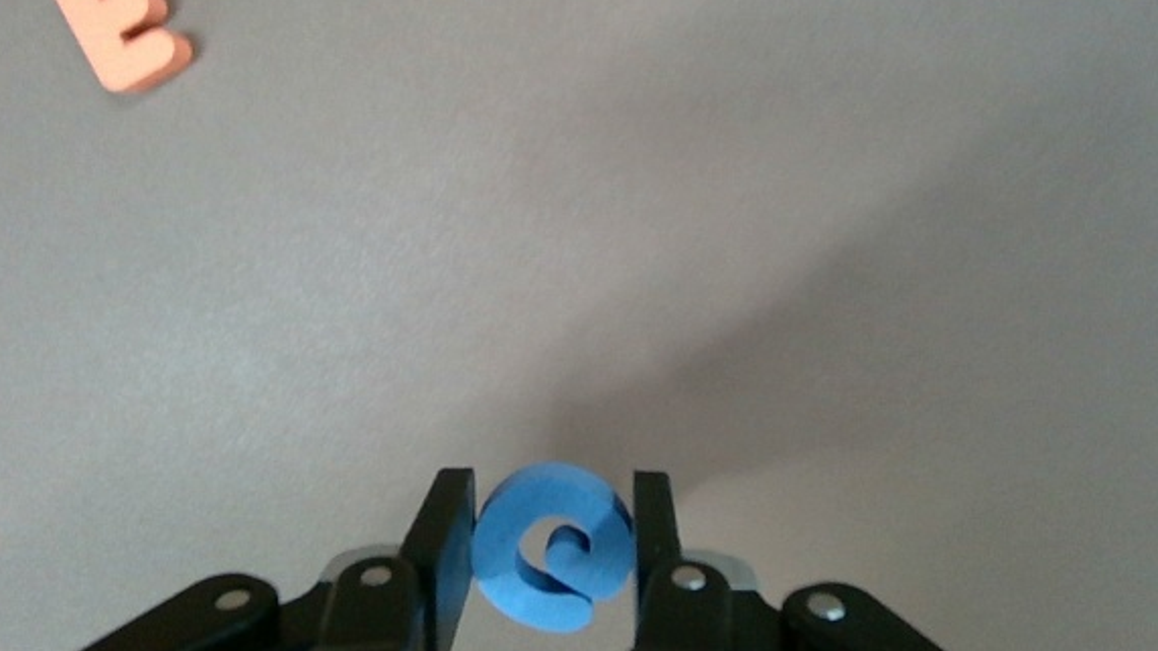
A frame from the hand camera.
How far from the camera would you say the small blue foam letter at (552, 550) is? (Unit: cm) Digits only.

15.4

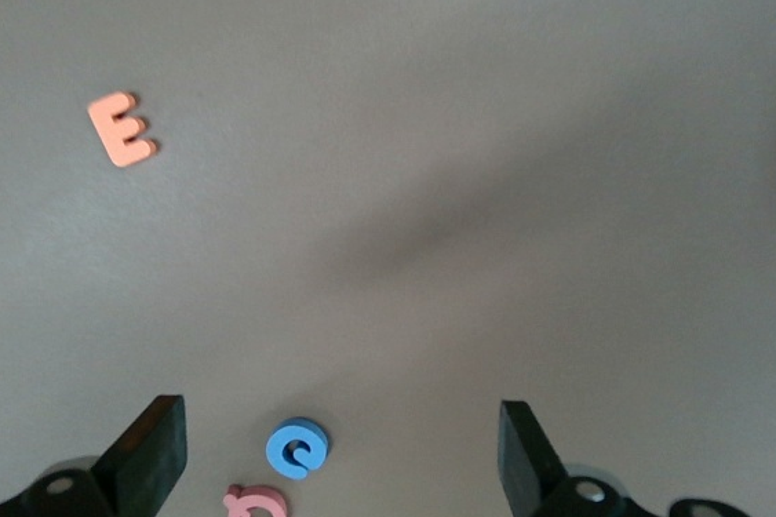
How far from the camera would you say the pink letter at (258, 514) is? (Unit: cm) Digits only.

30.2

